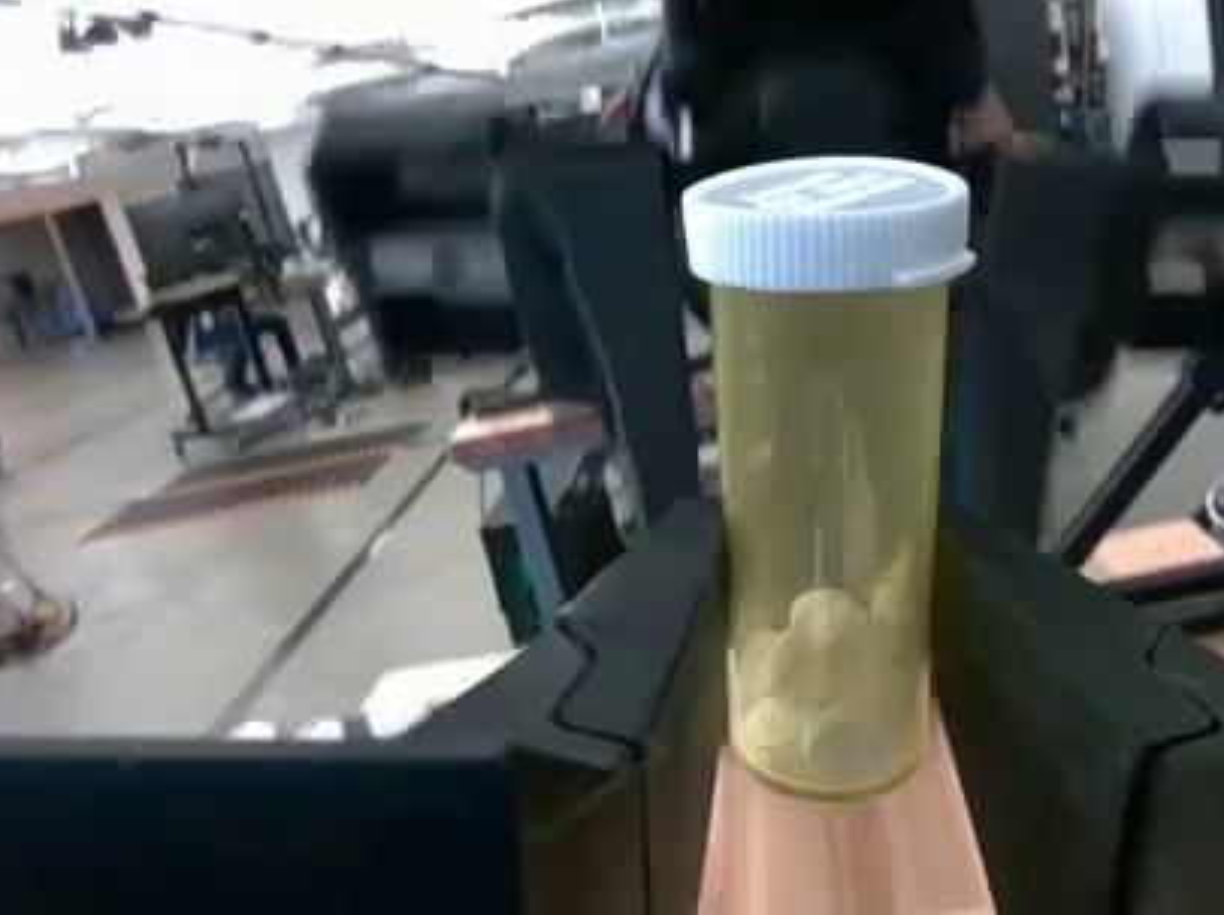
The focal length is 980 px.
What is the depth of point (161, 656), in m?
3.041
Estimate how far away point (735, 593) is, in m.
0.100
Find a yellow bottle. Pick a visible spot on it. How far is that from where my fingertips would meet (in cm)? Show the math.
Where the fingertips would meet: pixel (843, 551), depth ≈ 11.0 cm
Yellow bottle: pixel (829, 255), depth ≈ 8.7 cm
Forward = object depth − fingertip depth = 8.7 − 11.0 = -2.3 cm
Right of the fingertips ≈ -0.3 cm
Down from the fingertips ≈ -3.0 cm
Straight-line distance = √(forward² + right² + down²) = √((-2.3)² + (-0.3)² + (-3.0)²) = 3.8 cm
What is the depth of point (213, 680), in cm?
281.4
